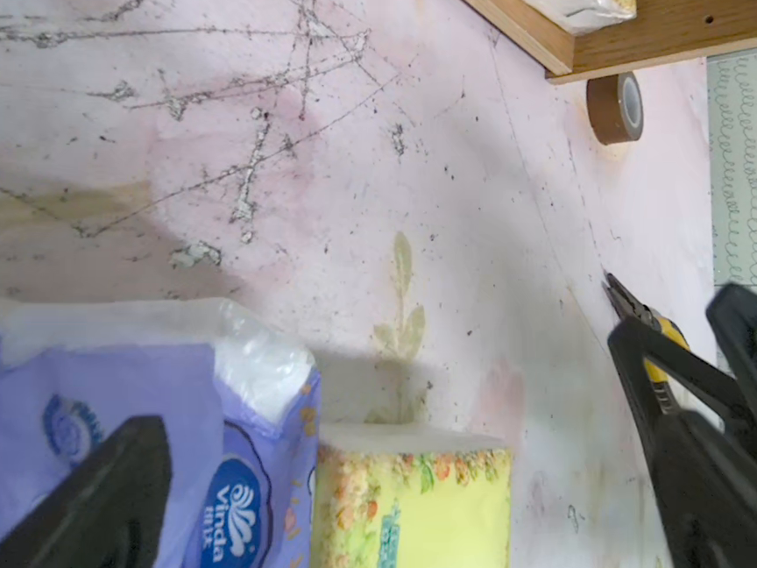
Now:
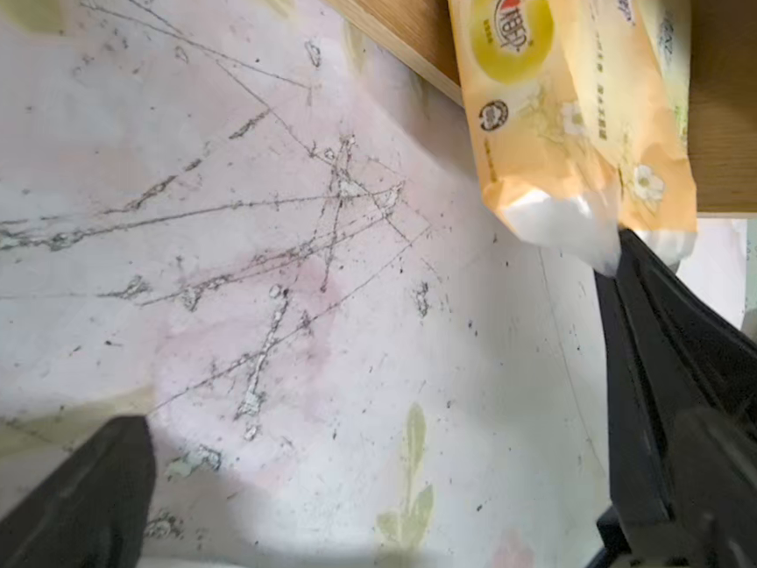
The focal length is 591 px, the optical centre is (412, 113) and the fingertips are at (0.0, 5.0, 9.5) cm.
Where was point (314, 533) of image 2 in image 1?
[316, 333]
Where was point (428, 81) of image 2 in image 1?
out of view
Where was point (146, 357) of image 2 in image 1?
[140, 155]
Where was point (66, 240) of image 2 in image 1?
[51, 40]
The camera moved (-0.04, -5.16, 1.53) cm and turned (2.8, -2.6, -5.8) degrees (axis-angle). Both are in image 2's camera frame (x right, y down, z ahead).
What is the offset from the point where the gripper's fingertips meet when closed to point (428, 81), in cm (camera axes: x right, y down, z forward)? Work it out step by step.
In image 1: out of view, so can't triangulate
Depth: about 26.0 cm
Right of the camera = (x - centre x) * depth / focal length = (428 - 412) * 26.0 / 591 = 0.7 cm
Down from the camera = (y - centre y) * depth / focal length = (81 - 113) * 26.0 / 591 = -1.4 cm
From the fingertips = (right, down, depth) - fingertips = (0.7, -1.4, 26.0) - (0.0, 5.0, 9.5) = (0.7, -6.4, 16.5) cm
Would closing now pinch that exact spot? no
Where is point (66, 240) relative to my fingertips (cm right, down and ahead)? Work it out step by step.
In image 1: (51, 40)
Lens distortion: small
Corrected for the turn = (51, 40) rotated by (-2.8, 2.6, 5.8) degrees = (96, 37)
Shift in y = 37 - 240 = -203 px
Pixels from centre = 37 - 113 = -76 px
Depth = (focal length * move down - pixels from centre * move ahead) / shift = (591 * (-5.16) - (-76) * 1.53) / (-203) = (-3049.56 - (-116.28)) / (-203) = -2933.28 / (-203) = 14.4 cm
Right of the camera: about -8.4 cm
Down from the camera: about 2.9 cm
From the fingertips = (right, down, depth) - fingertips = (-8.4, 2.9, 14.4) - (0.0, 5.0, 9.5) = (-8.4, -2.1, 4.9) cm
Would closing now pinch that exact spot? no
